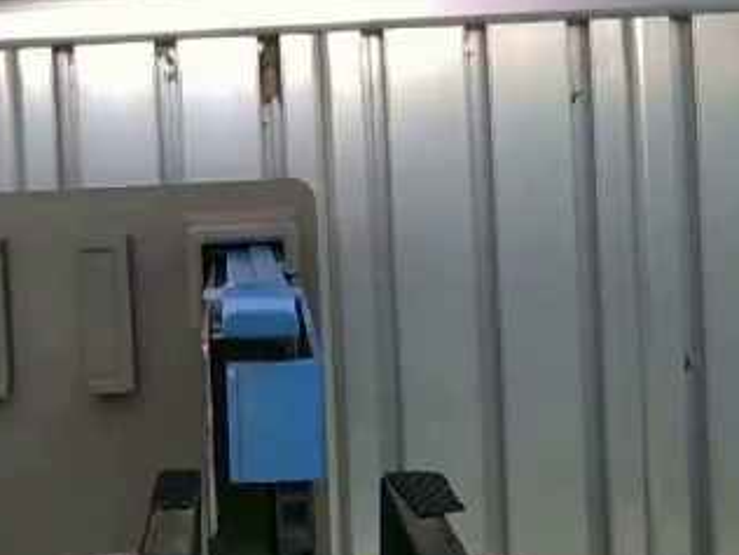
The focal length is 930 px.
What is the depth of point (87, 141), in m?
0.362
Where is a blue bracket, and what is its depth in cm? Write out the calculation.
Location: (277, 434)
Endpoints: (226, 370), (319, 358)
Size in the image = √((319 - 226)² + (370 - 358)²) = 94 px
True size ≈ 2.0 cm
Depth = focal length · true size / size in the image = 930 · 2.0 / 94 = 19.8 cm
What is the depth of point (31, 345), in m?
0.353
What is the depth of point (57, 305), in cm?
35.3
